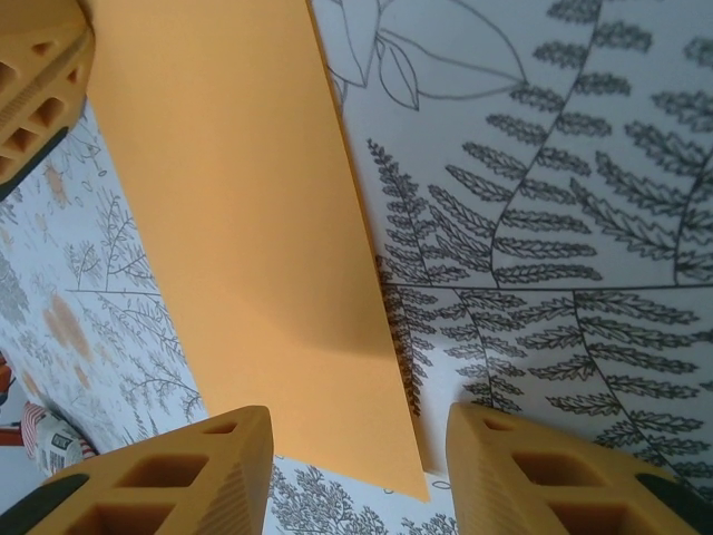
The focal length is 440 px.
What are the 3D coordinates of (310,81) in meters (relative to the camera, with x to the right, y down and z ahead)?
(-0.009, -0.035, 0.082)

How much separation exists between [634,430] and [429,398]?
3.9 centimetres

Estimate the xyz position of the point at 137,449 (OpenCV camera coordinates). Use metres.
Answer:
(-0.036, 0.030, 0.072)

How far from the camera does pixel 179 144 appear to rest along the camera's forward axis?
11.7cm

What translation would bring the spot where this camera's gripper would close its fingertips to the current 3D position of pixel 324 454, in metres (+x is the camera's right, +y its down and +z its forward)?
(-0.011, 0.024, 0.041)

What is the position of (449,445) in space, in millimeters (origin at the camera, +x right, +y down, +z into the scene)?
(19, 38, 92)

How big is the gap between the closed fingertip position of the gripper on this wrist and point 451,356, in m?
0.025

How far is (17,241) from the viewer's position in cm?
26.9

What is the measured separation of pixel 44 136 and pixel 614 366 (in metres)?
0.163

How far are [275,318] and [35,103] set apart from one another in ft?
0.295

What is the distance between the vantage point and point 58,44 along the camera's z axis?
0.371 feet

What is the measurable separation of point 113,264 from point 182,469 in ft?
0.448

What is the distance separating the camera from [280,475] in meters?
0.162

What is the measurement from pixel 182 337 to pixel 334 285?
0.093m

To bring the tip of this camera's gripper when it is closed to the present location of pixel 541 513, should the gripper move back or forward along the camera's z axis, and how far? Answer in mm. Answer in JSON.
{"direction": "back", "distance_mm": 38}

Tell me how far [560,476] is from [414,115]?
0.065m

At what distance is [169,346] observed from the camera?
180 millimetres

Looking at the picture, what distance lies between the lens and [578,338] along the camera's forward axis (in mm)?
70

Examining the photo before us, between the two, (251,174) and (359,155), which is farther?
(251,174)

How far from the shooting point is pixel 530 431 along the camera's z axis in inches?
3.03

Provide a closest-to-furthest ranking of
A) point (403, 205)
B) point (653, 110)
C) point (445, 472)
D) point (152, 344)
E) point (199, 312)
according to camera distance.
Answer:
point (653, 110), point (403, 205), point (445, 472), point (199, 312), point (152, 344)

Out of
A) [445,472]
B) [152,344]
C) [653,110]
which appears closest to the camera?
[653,110]

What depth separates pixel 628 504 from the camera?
2.26 inches

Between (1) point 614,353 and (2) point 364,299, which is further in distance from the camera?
(2) point 364,299

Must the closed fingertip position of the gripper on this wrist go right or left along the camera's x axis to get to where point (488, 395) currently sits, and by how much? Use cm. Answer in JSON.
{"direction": "right", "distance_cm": 2.5}

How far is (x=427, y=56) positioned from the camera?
0.220 ft

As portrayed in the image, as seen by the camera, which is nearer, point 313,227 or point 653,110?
point 653,110
